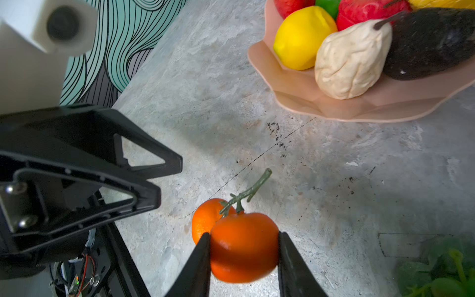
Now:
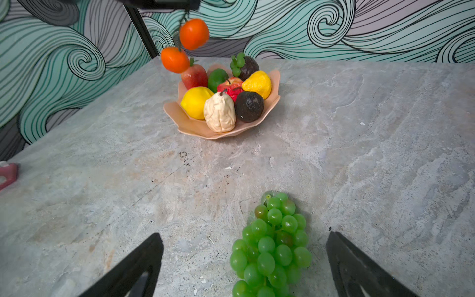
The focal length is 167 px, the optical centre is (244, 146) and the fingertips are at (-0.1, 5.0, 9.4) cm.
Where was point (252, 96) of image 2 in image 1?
[468, 24]
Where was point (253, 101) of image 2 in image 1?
[466, 39]
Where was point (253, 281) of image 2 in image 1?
out of view
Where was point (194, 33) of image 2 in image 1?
out of view
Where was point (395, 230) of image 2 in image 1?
out of view
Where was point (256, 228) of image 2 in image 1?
out of view
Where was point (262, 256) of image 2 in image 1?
out of view
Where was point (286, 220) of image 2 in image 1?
out of view
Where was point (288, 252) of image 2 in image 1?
out of view
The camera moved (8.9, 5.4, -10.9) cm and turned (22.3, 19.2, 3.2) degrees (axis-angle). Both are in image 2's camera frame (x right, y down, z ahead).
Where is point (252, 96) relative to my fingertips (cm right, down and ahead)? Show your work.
Same point in image 1: (468, 24)
Lens distortion: small
Corrected for the turn = (468, 24) rotated by (-22.3, -19.2, -3.2) degrees = (336, 116)
Disparity in x = 336 - 252 = 84 px
Pixels from centre = 336 - 244 = 92 px
Depth = (focal length · move right - pixels from centre · move ahead) / disparity = (167 · 8.9 - 92 · (-10.9)) / 84 = (1486.3 - (-1002.8)) / 84 = 2489.1 / 84 = 29.6 cm
Right of the camera ≈ 1.5 cm
Down from the camera ≈ -8.3 cm
Offset = (right, down, depth) - fingertips = (1.5, -8.3, 29.6) - (-0.1, 5.0, 9.4) = (1.6, -13.3, 20.2) cm
Would closing now pinch that exact spot? no
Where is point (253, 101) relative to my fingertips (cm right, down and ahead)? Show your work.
Same point in image 1: (466, 39)
Lens distortion: small
Corrected for the turn = (466, 39) rotated by (-22.3, -19.2, -3.2) degrees = (338, 125)
Disparity in x = 338 - 253 = 85 px
Pixels from centre = 338 - 244 = 94 px
Depth = (focal length · move right - pixels from centre · move ahead) / disparity = (167 · 8.9 - 94 · (-10.9)) / 85 = (1486.3 - (-1024.6)) / 85 = 2510.9 / 85 = 29.5 cm
Right of the camera ≈ 1.6 cm
Down from the camera ≈ -7.4 cm
Offset = (right, down, depth) - fingertips = (1.6, -7.4, 29.5) - (-0.1, 5.0, 9.4) = (1.7, -12.4, 20.1) cm
Would closing now pinch that exact spot? no
